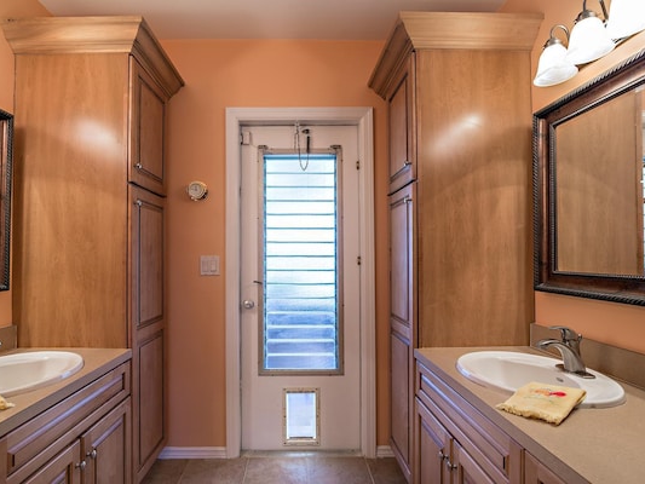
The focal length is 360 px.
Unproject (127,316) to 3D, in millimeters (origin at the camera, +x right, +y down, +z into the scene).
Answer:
(-938, 357, 1652)

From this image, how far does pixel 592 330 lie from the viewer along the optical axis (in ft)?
4.76

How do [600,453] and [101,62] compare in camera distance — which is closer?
[600,453]

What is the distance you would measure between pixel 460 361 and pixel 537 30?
156cm

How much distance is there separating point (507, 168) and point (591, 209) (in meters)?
0.40

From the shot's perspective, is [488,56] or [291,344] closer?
[488,56]

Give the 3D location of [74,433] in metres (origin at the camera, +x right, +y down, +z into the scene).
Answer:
(-0.90, 0.69, 1.23)

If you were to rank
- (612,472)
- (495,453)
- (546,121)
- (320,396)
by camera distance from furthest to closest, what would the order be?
(320,396) → (546,121) → (495,453) → (612,472)

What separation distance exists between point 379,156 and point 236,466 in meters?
2.06

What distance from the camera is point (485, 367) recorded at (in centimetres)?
148

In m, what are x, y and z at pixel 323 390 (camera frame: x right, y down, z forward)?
(0.00, 0.94, 2.27)

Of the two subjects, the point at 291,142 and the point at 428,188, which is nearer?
the point at 428,188

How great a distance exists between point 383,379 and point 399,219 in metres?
1.01

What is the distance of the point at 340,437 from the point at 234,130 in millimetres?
2035

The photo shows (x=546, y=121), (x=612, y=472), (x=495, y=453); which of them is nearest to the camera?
(x=612, y=472)

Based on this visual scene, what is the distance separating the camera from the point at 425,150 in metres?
1.71

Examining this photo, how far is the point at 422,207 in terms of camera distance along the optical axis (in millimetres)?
1700

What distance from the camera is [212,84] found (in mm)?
2200

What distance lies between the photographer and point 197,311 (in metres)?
2.15

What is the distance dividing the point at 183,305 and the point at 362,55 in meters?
1.92

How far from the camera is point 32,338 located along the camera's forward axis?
63.1 inches

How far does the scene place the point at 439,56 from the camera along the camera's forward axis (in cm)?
172

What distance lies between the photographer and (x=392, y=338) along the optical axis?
2.12 metres
